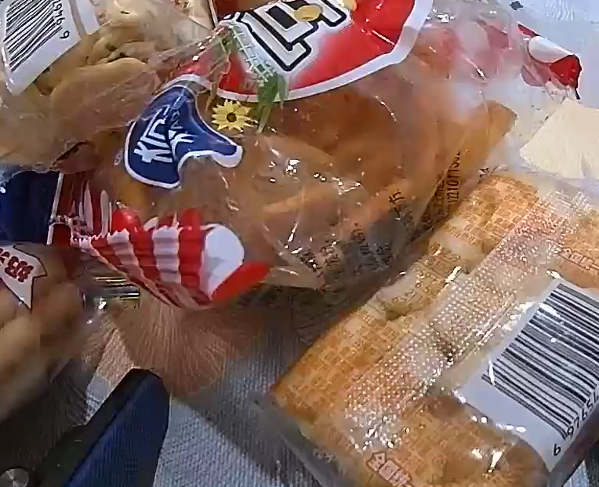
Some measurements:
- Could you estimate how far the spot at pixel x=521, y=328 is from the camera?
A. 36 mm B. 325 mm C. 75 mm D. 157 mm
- C
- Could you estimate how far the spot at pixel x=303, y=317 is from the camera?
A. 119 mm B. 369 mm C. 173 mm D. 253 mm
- A
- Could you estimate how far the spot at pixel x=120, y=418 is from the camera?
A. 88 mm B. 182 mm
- A
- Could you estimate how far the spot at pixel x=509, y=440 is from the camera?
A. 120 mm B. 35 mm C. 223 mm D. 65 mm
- D
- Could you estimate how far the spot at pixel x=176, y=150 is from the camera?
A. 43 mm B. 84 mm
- B
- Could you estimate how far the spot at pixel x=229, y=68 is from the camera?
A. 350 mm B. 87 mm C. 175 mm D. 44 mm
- B
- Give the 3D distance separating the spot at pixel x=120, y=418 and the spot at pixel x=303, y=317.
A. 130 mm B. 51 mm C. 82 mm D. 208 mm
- B
